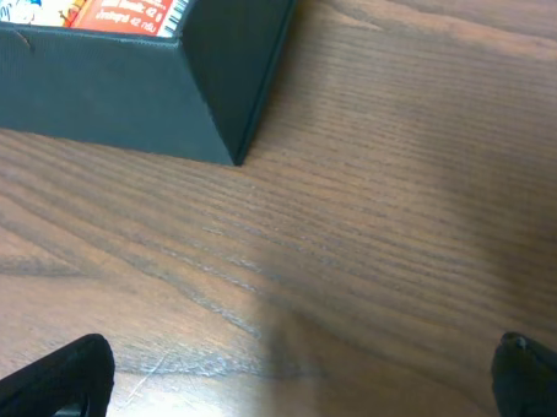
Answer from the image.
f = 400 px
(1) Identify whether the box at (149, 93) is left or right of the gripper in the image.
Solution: Compared with the jaws, the box at (149, 93) is off to the left.
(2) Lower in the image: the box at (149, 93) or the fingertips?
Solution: The fingertips are lower in the image.
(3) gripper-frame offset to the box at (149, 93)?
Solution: In the end effector's own frame, reaching the box at (149, 93) takes a move of 5.8 centimeters left, 5.2 centimeters up and 8.7 centimeters forward.
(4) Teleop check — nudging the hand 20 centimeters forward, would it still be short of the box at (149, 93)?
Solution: No.
